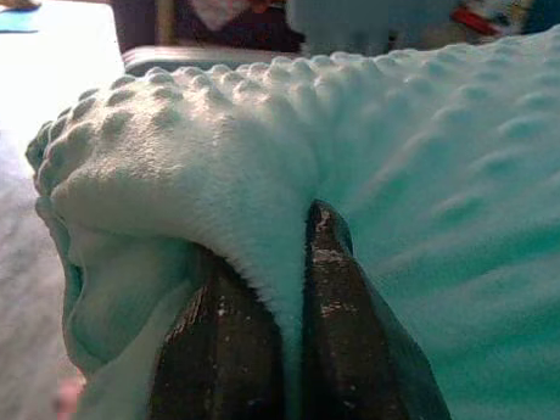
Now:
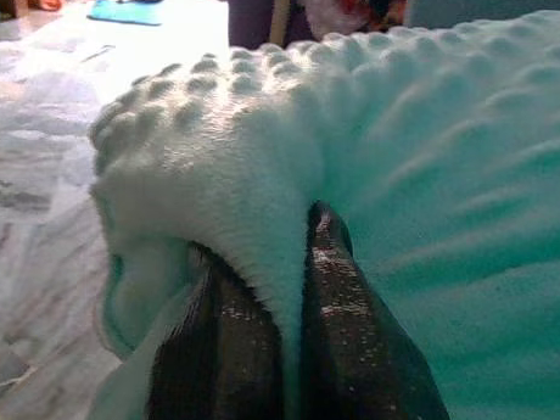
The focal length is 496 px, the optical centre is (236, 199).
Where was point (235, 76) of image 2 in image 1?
moved
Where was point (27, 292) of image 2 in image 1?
out of view
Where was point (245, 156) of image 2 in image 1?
moved
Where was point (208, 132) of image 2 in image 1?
moved
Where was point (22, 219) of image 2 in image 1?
out of view
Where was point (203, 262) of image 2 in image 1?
on the gripper
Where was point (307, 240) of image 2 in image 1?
on the gripper
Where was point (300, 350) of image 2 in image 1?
on the gripper
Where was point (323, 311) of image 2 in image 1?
on the gripper
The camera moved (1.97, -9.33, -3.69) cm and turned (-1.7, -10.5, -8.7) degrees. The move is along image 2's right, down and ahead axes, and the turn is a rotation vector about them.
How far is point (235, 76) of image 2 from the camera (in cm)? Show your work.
Match in image 1: it moved, so can't triangulate
Depth by eye: about 14.1 cm
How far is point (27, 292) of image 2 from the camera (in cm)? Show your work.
Match in image 1: out of view, so can't triangulate
Depth by eye: about 110.1 cm
